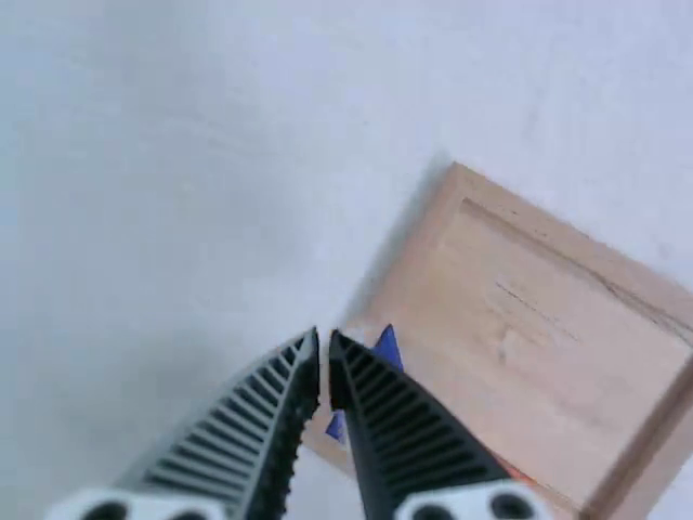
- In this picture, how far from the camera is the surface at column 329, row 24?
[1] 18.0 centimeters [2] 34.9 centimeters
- [1]
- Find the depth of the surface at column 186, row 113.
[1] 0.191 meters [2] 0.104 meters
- [1]
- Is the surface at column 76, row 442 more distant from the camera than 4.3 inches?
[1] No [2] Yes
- [2]
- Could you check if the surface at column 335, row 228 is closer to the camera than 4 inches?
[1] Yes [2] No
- [2]
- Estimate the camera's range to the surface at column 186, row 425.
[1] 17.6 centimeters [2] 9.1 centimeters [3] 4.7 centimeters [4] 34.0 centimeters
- [2]
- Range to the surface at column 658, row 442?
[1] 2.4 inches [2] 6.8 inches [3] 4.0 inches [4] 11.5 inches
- [2]
